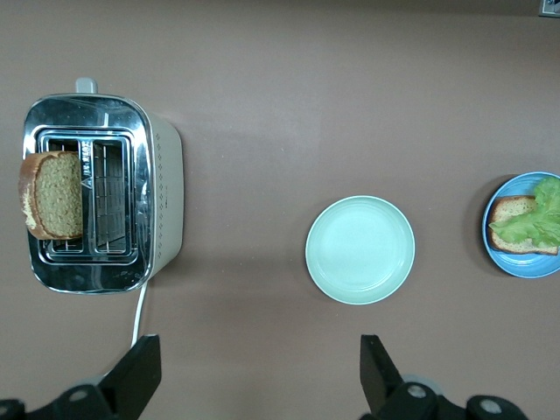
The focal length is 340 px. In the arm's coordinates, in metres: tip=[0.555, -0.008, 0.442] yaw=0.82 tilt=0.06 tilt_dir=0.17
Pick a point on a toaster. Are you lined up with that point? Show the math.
Toaster: pixel (129, 150)
Going straight down, the gripper lands at: (266, 217)
Error right in the picture: about -0.162 m
Error up in the picture: about 0.111 m
Picture right, in the arm's axes = (cos(yaw), sin(yaw)) = (cos(0.82), sin(0.82)) = (0.682, 0.731)
Picture up, in the arm's axes = (-sin(yaw), cos(yaw)) = (-0.731, 0.682)
Move = error right * picture right + error up * picture up = -0.162 * (0.682, 0.731) + 0.111 * (-0.731, 0.682) = (-0.192, -0.043) m
New position = tip + move = (0.555, -0.008) + (-0.192, -0.043) = (0.363, -0.051) m
Distance to move = sqrt((-0.192)^2 + (-0.043)^2) = 0.197 m
Lined up (within 0.02 m)? 0.197 >= 0.02, so no
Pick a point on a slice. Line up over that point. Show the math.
Slice: pixel (49, 185)
Going straight down, the gripper lands at: (266, 217)
Error right in the picture: about -0.245 m
Error up in the picture: about 0.071 m
Picture right, in the arm's axes = (cos(yaw), sin(yaw)) = (cos(0.82), sin(0.82)) = (0.682, 0.731)
Picture up, in the arm's axes = (-sin(yaw), cos(yaw)) = (-0.731, 0.682)
Move = error right * picture right + error up * picture up = -0.245 * (0.682, 0.731) + 0.071 * (-0.731, 0.682) = (-0.219, -0.131) m
New position = tip + move = (0.555, -0.008) + (-0.219, -0.131) = (0.336, -0.139) m
Distance to move = sqrt((-0.219)^2 + (-0.131)^2) = 0.255 m
Lined up before the move (within 0.02 m)? 0.255 >= 0.02, so no
